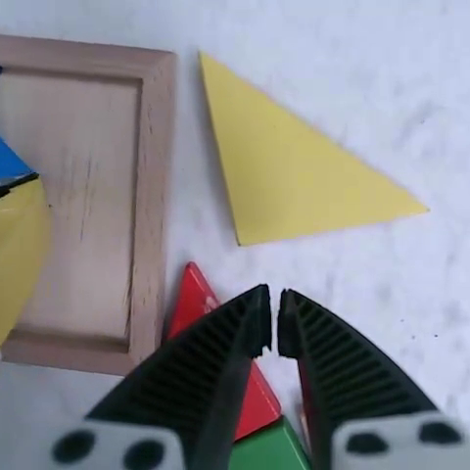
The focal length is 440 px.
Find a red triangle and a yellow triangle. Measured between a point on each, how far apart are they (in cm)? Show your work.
Red triangle: pixel (192, 299), depth ~ 16.4 cm
Yellow triangle: pixel (292, 181), depth ~ 15.6 cm
Gap in the image plane ~ 5.7 cm
Depth gap = 16.4 - 15.6 = 0.8 cm
Straight-line distance = sqrt(gap in the image plane**2 + depth gap**2) = sqrt(5.7**2 + 0.8**2) = 5.8 cm
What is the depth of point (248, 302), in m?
0.123
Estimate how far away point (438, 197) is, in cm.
16.5
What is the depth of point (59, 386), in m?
0.178
